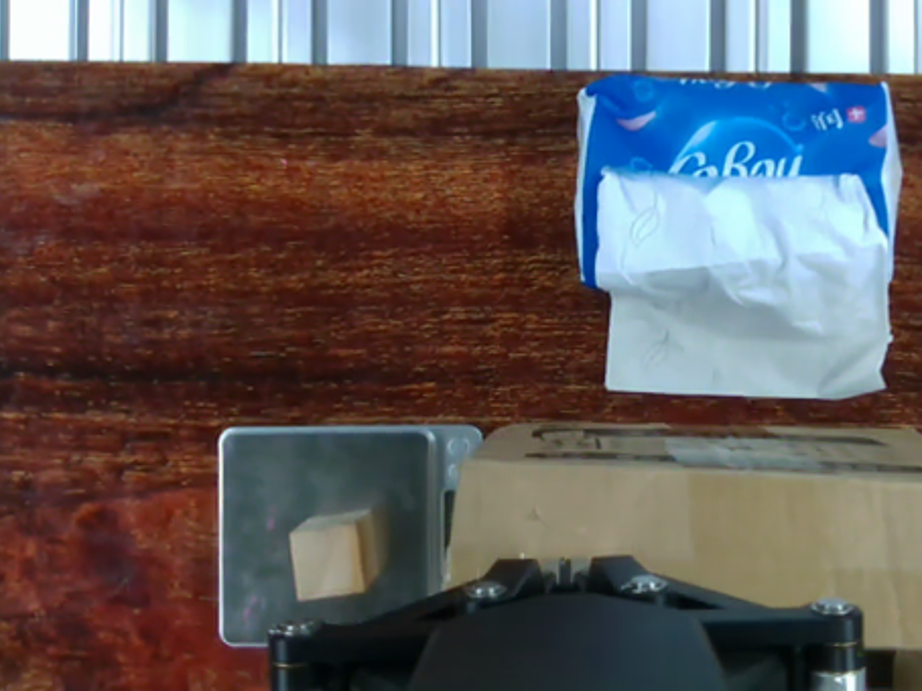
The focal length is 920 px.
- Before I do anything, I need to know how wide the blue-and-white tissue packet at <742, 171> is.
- 0.139 m
